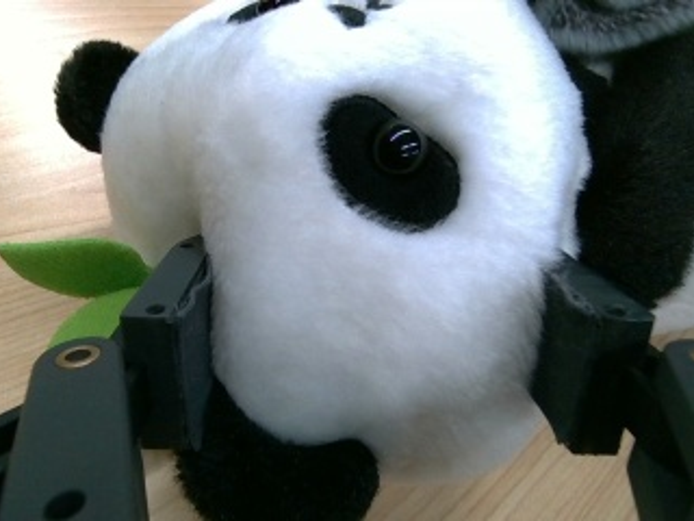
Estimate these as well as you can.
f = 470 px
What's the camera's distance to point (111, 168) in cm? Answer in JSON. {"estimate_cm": 10.5}
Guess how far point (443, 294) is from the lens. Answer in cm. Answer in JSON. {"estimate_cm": 8.7}
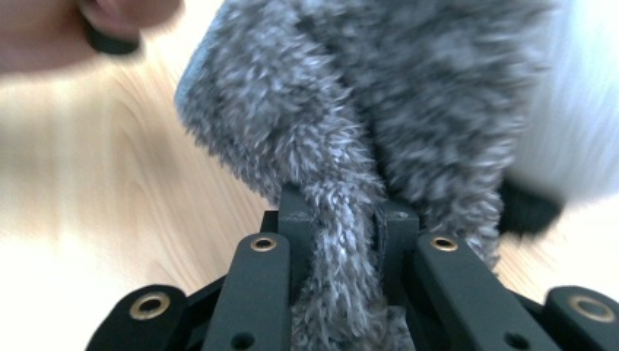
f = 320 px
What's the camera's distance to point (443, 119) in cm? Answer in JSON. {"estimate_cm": 7.7}
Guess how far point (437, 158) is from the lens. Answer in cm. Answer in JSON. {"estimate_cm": 8.0}
